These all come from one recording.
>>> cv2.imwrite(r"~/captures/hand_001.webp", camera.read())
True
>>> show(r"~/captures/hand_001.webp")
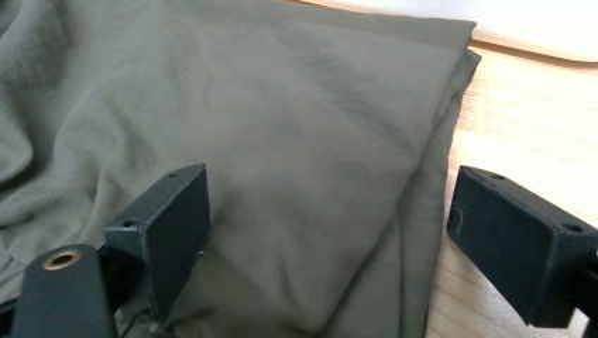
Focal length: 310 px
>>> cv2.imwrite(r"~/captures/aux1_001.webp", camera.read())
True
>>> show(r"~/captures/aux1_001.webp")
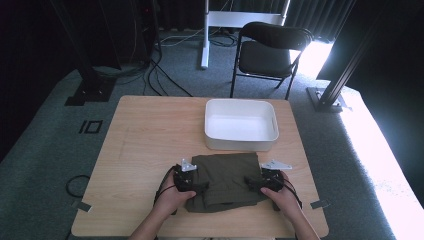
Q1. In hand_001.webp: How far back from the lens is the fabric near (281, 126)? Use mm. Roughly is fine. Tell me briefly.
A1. Approximately 123 mm.

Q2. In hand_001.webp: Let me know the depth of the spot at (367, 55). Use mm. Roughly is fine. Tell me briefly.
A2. 125 mm or so.

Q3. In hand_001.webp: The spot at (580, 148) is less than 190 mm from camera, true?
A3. yes

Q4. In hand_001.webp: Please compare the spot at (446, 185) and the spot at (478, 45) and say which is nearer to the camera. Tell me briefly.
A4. The nearer one is the spot at (446, 185).

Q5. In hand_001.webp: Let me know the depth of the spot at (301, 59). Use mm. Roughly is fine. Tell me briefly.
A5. The depth is 134 mm.

